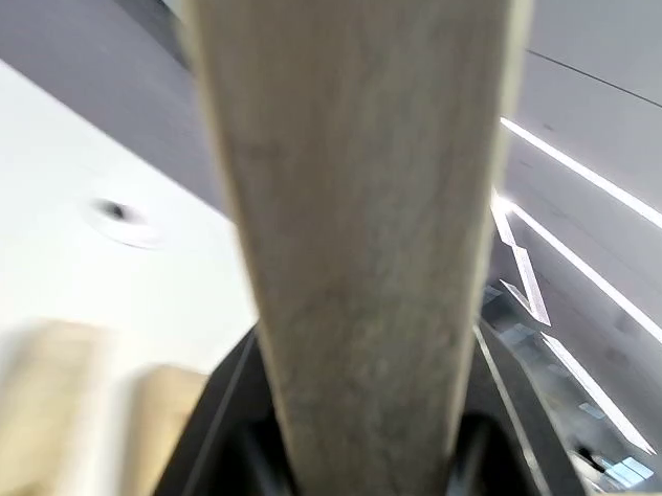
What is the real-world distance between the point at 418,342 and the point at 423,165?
0.03 m

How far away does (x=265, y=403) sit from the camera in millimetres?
54

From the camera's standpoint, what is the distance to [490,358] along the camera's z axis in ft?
0.19

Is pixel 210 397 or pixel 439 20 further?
pixel 210 397

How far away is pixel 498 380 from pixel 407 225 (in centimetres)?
3.6

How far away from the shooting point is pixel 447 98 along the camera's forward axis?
1.45 inches

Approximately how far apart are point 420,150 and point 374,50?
12 millimetres

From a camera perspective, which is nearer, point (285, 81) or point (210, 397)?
point (285, 81)

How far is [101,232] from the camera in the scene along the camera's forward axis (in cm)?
33.5

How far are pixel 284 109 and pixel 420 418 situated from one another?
0.05 meters

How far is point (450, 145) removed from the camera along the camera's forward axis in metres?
0.04

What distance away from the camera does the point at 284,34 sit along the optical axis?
0.118ft

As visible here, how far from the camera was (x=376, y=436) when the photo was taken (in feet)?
0.17

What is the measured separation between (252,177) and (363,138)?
1.5cm

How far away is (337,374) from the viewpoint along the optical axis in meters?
0.05

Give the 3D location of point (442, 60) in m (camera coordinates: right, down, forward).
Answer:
(0.012, -0.021, 0.036)

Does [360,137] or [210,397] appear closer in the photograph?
[360,137]

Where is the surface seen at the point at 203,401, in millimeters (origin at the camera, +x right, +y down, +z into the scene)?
(-23, 28, 58)

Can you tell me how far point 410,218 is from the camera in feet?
0.14

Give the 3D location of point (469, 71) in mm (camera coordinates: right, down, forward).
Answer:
(16, -20, 36)

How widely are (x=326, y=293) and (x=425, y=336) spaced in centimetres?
1.7
